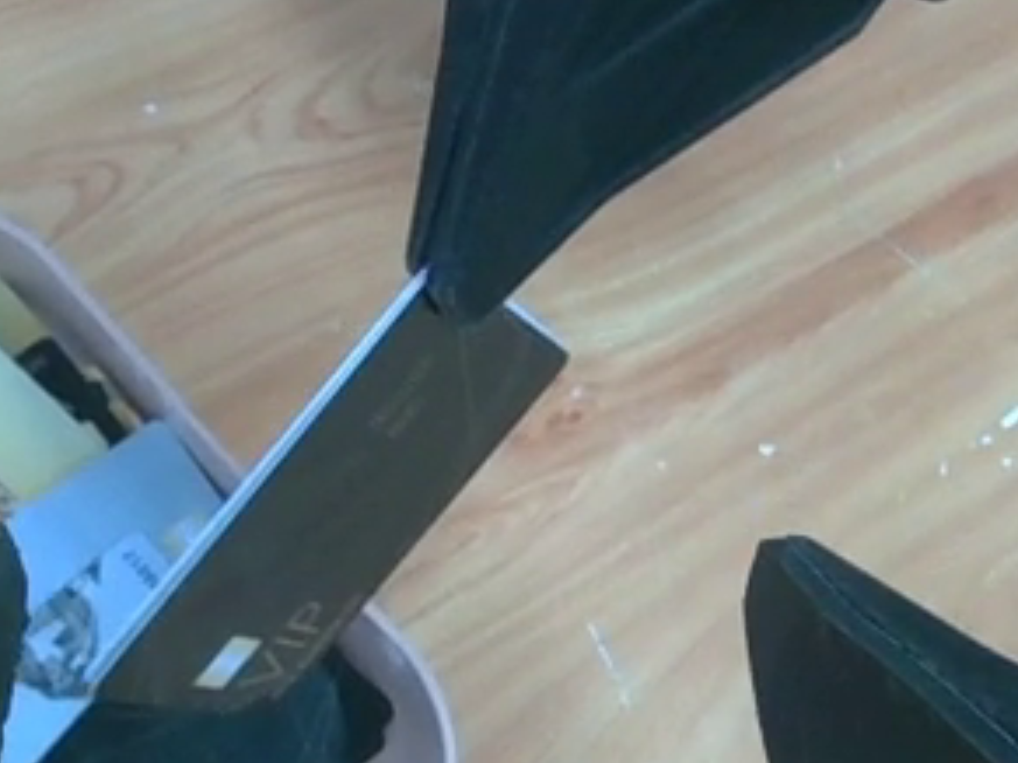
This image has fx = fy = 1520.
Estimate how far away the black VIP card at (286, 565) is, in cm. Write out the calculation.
True size ≈ 8.2 cm
Endpoints: (171, 705), (497, 312)
Size in pixels = √((497 - 171)² + (705 - 312)²) = 511 px
Distance from the camera = focal length · true size / size in pixels = 1520 · 8.2 / 511 = 24.4 cm
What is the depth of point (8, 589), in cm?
14.5
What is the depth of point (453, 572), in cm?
36.8
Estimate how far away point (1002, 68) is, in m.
0.443
